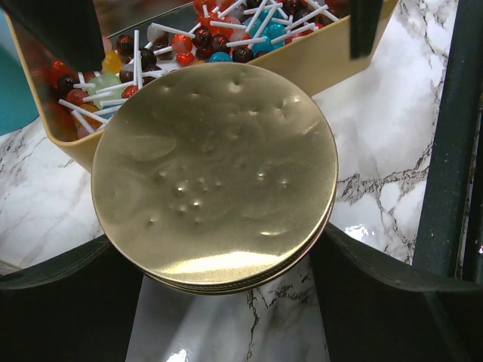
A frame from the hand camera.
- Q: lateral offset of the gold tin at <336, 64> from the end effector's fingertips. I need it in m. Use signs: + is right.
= 0.06
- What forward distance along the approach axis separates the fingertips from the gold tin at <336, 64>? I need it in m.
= 0.08
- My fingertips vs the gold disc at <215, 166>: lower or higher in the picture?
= lower
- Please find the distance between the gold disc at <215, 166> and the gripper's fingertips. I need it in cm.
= 6
